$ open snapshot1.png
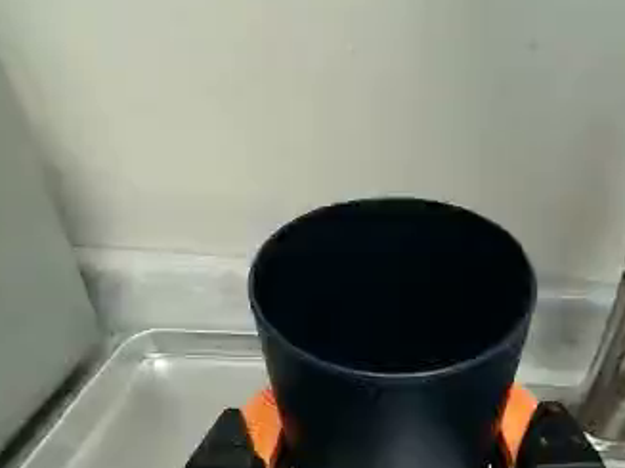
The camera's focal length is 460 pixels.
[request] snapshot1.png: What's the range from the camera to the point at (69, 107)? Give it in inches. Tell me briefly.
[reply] 18.1 in or so.
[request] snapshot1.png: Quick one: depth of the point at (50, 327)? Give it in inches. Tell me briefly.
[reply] Roughly 16.5 in from the viewpoint.
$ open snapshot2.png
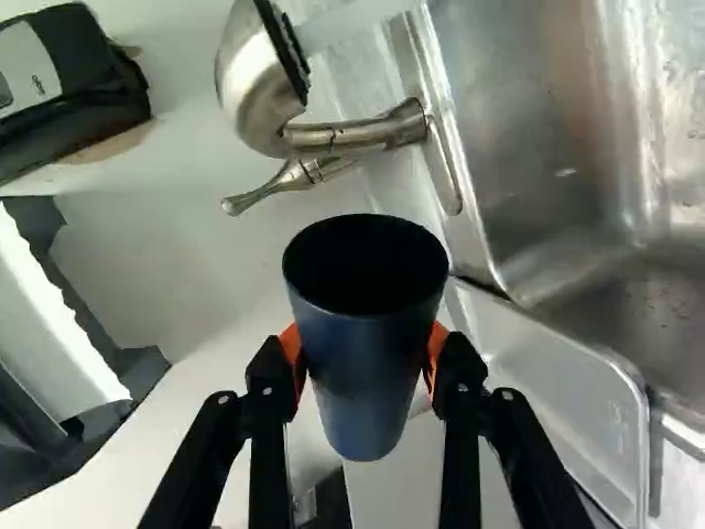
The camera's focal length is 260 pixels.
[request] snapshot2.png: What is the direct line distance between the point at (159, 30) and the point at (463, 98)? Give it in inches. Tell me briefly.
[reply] The distance is about 16.3 in.
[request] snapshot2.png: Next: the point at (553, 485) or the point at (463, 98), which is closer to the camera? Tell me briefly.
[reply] The point at (553, 485) is closer to the camera.
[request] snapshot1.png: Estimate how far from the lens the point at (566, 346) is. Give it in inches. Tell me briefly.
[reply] 16.6 in from the camera.
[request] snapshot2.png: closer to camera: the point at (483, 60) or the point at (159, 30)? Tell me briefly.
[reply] Looks like the point at (483, 60).
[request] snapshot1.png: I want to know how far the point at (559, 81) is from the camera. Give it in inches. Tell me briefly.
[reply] I'd estimate 14.1 in.
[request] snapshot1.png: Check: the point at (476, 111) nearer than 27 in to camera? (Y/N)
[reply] Y
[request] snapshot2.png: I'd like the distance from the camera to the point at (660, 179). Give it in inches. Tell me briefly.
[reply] 11.5 in from the camera.
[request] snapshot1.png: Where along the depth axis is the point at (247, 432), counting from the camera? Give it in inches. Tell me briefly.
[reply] It's 5.3 in away.
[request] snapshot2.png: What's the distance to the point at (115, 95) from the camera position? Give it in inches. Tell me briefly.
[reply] Estimated at 12.2 in.
